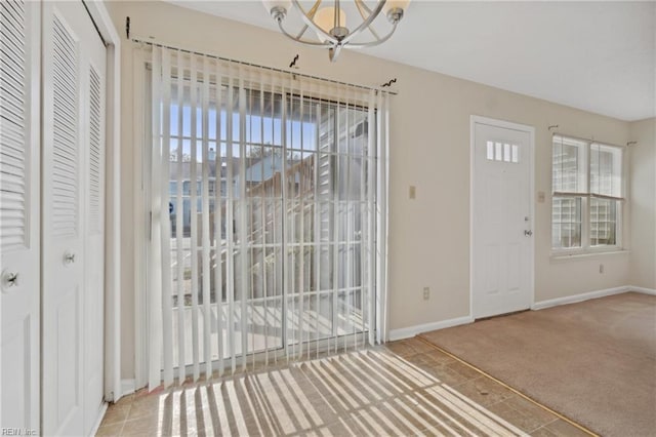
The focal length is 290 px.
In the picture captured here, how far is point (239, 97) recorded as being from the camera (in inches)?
81.7

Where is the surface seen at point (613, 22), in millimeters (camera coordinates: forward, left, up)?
(2137, -2109, 1450)

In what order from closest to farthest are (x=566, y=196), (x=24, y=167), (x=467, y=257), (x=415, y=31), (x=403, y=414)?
1. (x=24, y=167)
2. (x=403, y=414)
3. (x=415, y=31)
4. (x=467, y=257)
5. (x=566, y=196)

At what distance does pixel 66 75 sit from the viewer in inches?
47.5

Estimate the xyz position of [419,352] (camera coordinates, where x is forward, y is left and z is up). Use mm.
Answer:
(2441, -775, -1129)

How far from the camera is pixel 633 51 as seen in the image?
252 centimetres

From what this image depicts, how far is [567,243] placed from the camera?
13.1 feet

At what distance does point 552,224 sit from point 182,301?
14.5 ft

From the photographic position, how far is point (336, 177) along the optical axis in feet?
7.80

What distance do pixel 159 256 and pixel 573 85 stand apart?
4369 millimetres

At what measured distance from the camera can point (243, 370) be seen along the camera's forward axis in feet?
6.95

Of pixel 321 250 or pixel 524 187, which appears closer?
pixel 321 250

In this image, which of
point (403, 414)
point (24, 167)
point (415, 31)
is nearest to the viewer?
point (24, 167)

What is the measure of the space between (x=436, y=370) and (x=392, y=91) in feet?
7.67

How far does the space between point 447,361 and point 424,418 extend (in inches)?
29.3

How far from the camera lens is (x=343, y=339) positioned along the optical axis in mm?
2488

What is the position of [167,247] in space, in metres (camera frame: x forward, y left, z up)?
(1.87, 1.04, -0.19)

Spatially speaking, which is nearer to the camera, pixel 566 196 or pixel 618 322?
pixel 618 322

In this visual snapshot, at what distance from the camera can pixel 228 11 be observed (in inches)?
80.2

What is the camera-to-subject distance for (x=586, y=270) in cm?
402

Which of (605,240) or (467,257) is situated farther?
(605,240)

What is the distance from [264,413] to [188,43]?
8.04 feet

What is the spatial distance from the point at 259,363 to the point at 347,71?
2.48 metres
